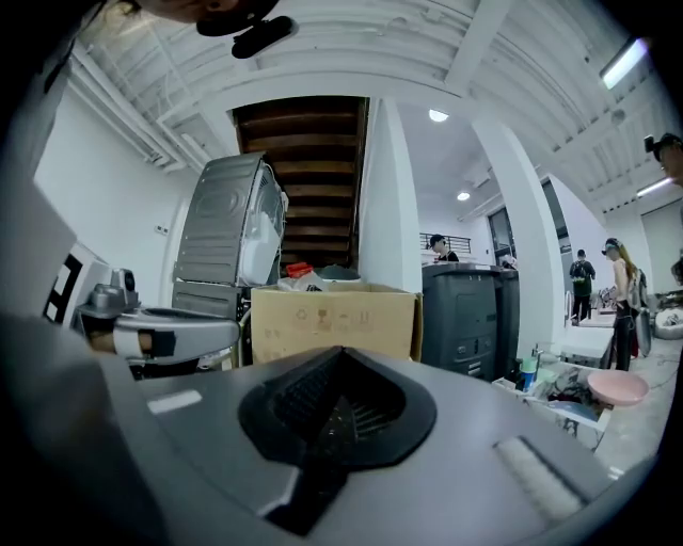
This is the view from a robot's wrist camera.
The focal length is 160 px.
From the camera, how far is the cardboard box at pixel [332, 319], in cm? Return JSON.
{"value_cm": 44.5}
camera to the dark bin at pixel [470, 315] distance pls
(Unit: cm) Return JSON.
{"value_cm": 76.5}
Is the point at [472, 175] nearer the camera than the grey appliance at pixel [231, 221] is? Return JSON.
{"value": false}
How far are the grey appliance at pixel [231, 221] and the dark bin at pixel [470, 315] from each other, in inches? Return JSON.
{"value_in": 56.0}
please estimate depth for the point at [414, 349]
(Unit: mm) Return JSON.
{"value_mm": 474}
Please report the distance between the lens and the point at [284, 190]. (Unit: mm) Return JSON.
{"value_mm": 1218}
